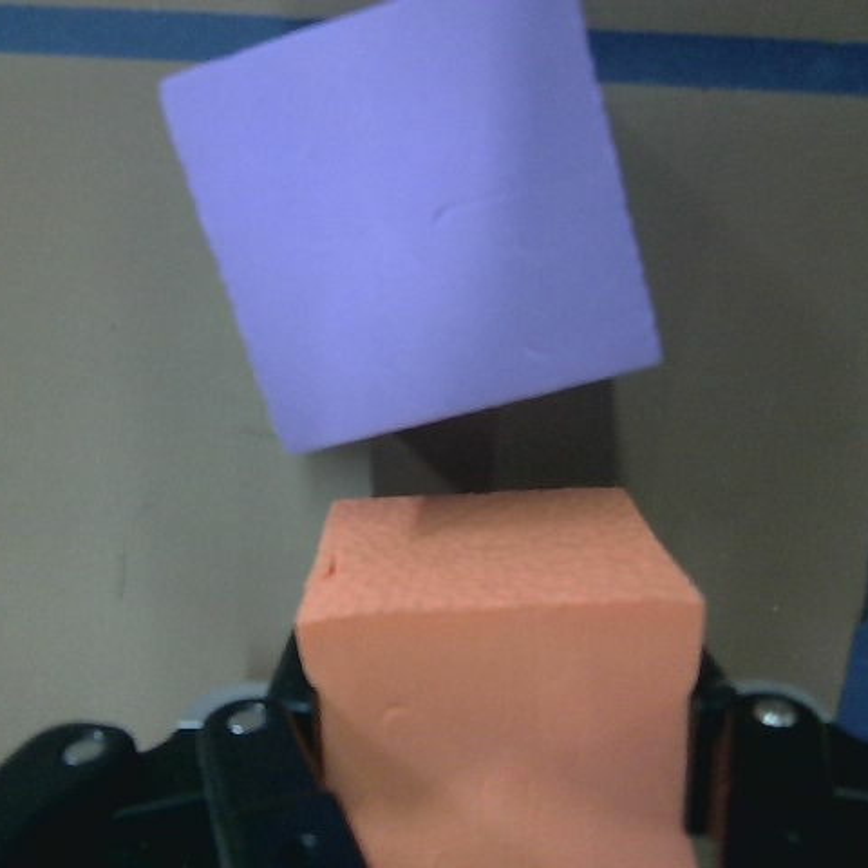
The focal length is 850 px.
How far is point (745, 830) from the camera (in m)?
0.079
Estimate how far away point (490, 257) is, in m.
0.122
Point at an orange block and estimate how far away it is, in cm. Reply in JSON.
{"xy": [503, 642], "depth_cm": 11.5}
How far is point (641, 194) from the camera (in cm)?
17.6
